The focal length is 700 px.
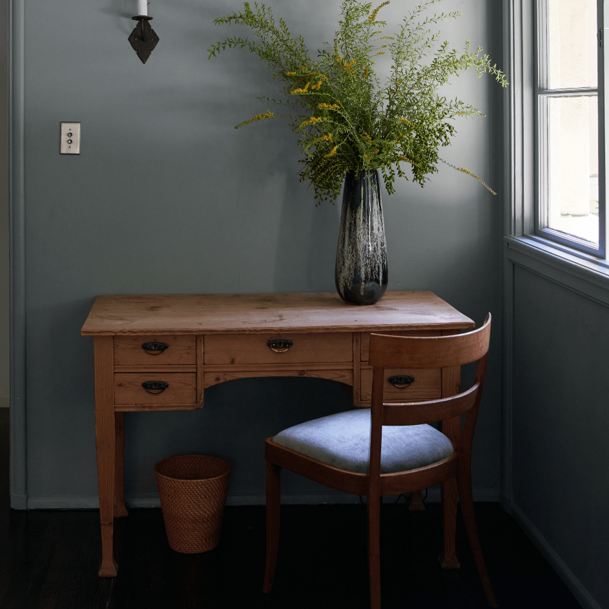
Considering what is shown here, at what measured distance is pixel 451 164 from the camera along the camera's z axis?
2.56 meters

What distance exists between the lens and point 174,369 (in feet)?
6.94

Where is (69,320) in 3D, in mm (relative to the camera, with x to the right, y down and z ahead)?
(-863, 59, 2563)

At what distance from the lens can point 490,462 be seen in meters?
2.69

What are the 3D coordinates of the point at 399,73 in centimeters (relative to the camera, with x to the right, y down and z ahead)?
(33, -80, 241)

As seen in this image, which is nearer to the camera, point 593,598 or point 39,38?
point 593,598

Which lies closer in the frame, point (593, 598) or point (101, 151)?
point (593, 598)

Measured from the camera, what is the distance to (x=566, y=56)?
2.21 meters

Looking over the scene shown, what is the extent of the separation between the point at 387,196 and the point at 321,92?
50 cm

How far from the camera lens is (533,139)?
247 centimetres

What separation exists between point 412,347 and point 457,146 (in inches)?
44.3

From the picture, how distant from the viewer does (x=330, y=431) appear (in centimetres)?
201

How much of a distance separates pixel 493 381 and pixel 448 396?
556mm

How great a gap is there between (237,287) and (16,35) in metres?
1.16

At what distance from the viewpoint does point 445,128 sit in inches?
102

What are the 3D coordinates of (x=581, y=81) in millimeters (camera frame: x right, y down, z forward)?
(833, -670, 2111)

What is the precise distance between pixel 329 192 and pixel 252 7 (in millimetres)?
718

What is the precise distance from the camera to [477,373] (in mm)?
1969

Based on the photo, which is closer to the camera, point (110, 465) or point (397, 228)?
point (110, 465)

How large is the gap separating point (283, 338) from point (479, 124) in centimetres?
113

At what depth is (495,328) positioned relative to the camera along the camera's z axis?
2.64 metres
